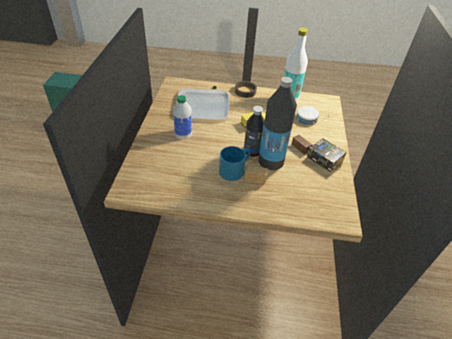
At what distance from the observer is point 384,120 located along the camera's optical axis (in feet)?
4.970

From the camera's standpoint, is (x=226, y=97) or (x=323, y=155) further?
(x=226, y=97)

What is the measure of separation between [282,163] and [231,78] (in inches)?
90.69

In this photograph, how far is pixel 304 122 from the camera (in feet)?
4.451

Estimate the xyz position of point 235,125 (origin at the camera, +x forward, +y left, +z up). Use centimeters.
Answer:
(134.7, -3.6, 16.5)

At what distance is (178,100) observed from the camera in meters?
1.185

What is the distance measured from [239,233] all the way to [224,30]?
223.2cm

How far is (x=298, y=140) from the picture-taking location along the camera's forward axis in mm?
1248

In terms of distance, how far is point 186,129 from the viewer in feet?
4.097

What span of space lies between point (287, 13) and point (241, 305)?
2.689 metres

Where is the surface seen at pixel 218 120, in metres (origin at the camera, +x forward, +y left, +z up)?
(1.344, 0.028, 0.183)

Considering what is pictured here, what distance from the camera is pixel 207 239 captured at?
6.793ft

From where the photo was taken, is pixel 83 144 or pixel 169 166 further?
pixel 169 166

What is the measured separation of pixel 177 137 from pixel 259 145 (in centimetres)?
29.5

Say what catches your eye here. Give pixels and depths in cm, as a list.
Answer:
- can [307,115]: 135.4 cm
- tray [207,104]: 142.7 cm

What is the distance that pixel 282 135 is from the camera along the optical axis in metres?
1.084

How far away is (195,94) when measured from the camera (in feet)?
4.843
